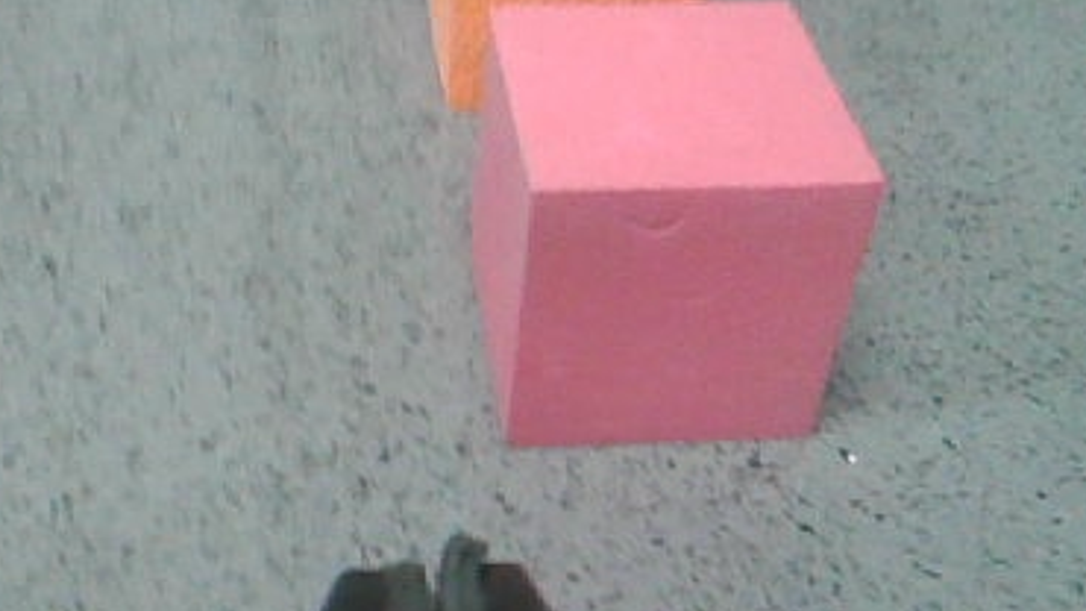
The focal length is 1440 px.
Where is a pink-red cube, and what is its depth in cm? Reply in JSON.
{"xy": [676, 195], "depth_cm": 23.4}
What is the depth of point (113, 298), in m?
0.301
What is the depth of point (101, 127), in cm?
34.9
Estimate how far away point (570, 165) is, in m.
0.236
